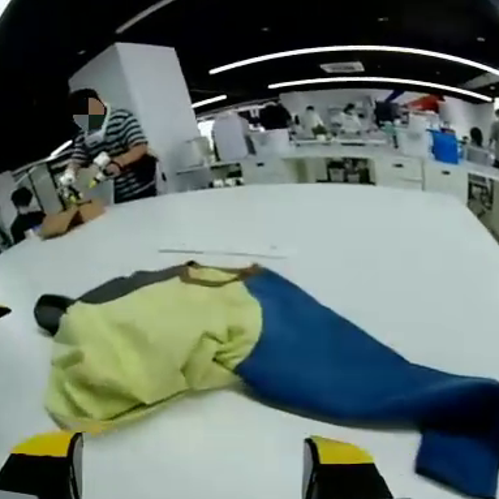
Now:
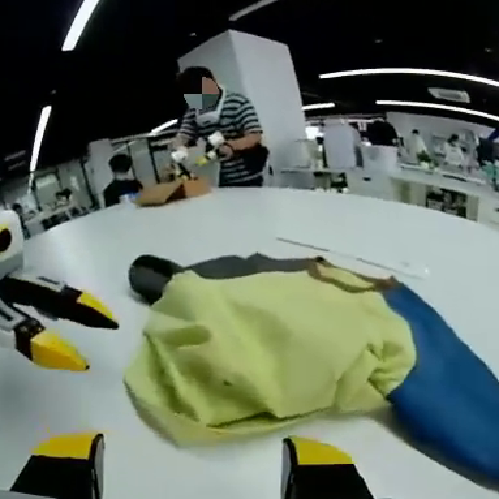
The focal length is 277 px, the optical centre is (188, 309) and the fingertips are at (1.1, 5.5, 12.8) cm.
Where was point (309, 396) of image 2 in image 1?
[166, 384]
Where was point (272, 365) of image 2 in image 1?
[143, 365]
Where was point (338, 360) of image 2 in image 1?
[179, 353]
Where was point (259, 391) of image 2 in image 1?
[125, 387]
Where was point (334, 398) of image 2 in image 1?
[186, 381]
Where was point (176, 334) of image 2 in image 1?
[67, 358]
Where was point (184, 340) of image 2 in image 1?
[72, 362]
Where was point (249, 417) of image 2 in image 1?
[130, 408]
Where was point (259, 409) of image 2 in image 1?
[136, 401]
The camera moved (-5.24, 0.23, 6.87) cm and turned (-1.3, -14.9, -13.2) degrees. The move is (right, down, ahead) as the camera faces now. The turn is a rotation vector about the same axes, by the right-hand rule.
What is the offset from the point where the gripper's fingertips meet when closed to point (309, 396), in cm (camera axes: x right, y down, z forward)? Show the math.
In image 1: (166, 384)
Lens distortion: too large to triangulate
Estimated depth ≈ 16.2 cm
Right of the camera ≈ 7.9 cm
Down from the camera ≈ 5.7 cm
Offset = (right, down, depth) - fingertips = (7.9, 5.7, 16.2) - (1.1, 5.5, 12.8) = (6.8, 0.2, 3.4) cm
Between the fingers? no
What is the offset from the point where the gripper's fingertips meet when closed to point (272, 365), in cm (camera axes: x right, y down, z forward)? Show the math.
In image 1: (143, 365)
Lens distortion: too large to triangulate
Estimated depth ≈ 18.5 cm
Right of the camera ≈ 5.9 cm
Down from the camera ≈ 3.9 cm
Offset = (right, down, depth) - fingertips = (5.9, 3.9, 18.5) - (1.1, 5.5, 12.8) = (4.8, -1.6, 5.7) cm
Between the fingers? no
